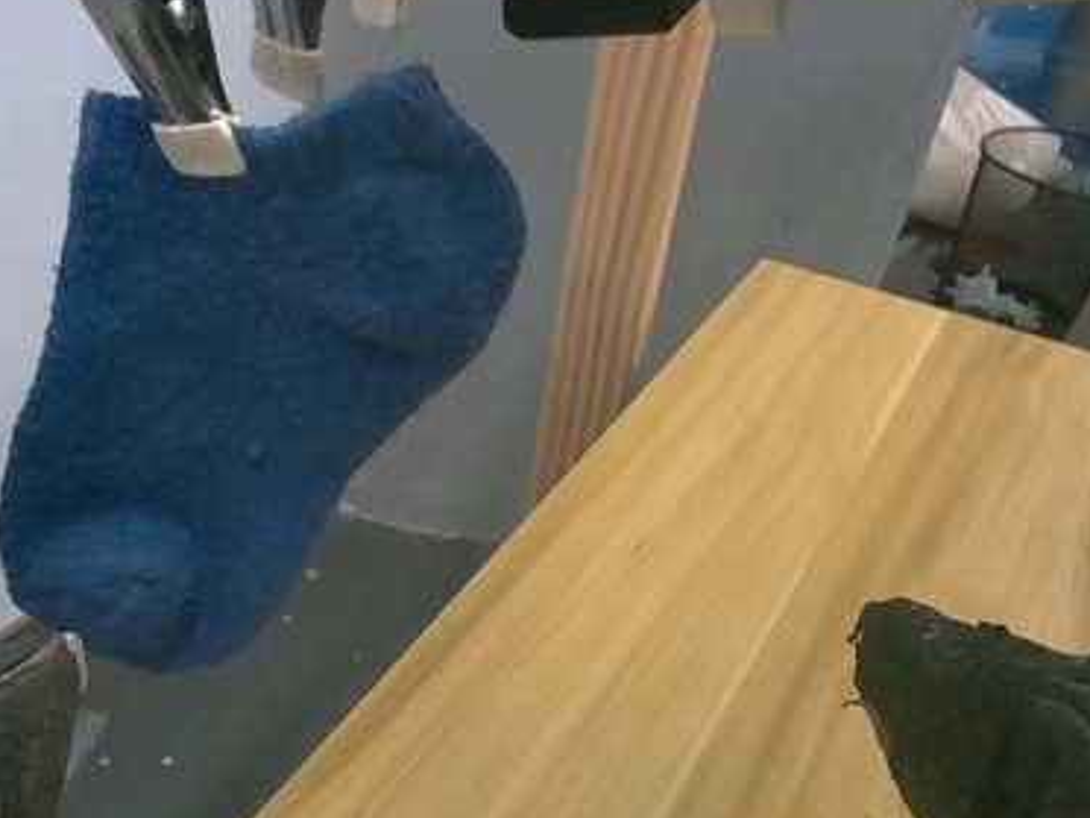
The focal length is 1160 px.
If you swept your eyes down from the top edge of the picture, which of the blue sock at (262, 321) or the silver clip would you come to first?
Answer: the silver clip
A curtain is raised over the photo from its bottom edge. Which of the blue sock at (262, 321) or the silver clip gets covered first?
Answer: the blue sock
